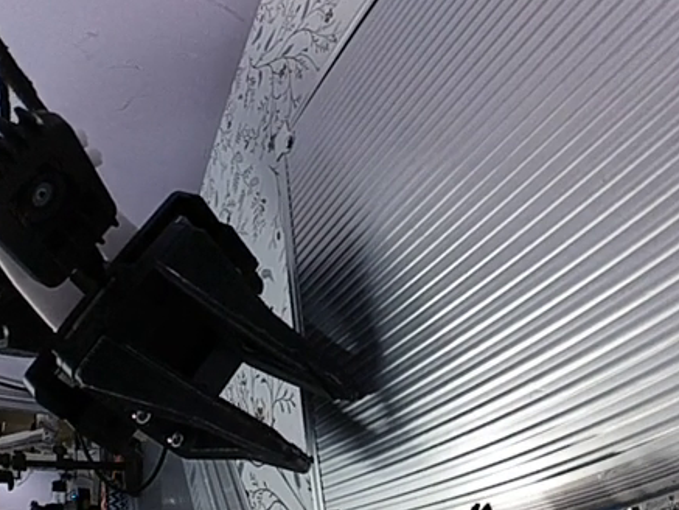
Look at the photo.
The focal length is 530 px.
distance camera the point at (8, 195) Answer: 12.0 cm
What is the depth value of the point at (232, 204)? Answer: 55.1 cm
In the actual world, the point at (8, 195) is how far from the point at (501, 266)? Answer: 12.6 cm
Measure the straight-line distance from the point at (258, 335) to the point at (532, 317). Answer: 8.7 cm
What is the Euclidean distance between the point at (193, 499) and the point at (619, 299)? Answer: 53.8 cm
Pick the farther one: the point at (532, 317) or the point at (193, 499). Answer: the point at (193, 499)
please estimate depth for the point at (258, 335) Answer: 16.3 cm
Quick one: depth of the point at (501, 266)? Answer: 12.0 cm
